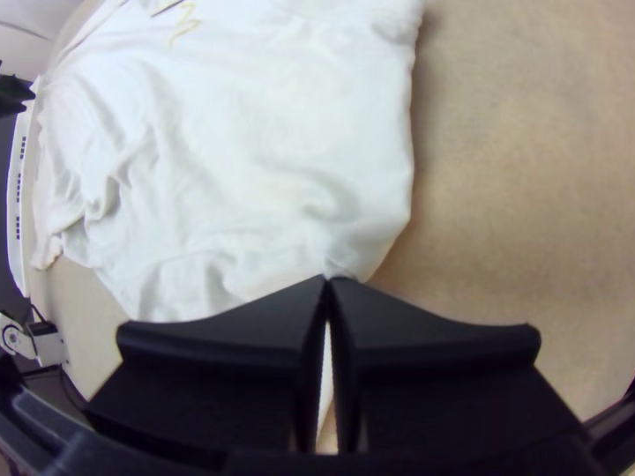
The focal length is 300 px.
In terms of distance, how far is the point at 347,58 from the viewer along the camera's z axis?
12.2 cm

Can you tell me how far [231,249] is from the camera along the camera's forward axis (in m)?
0.160

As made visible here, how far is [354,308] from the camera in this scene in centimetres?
6.6

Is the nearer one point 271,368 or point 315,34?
point 271,368

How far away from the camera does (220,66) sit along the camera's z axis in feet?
0.539

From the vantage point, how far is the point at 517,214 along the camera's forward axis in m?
0.107

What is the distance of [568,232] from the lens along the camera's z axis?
97mm

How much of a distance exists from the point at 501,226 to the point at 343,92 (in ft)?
0.301

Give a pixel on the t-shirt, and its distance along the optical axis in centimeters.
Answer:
[251,159], 15.5 centimeters

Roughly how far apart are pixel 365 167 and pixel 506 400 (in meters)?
0.106

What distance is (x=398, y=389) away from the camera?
4.0cm

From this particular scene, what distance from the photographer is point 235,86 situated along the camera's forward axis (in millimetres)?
159

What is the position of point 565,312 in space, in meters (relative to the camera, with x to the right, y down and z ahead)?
(0.109, 0.038, 0.099)

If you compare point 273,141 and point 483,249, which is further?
point 273,141

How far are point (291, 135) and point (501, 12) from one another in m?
0.127

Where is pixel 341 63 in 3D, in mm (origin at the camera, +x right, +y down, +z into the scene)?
(11, -81, 124)

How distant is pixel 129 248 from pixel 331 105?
7.73 inches

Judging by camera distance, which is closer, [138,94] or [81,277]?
[138,94]
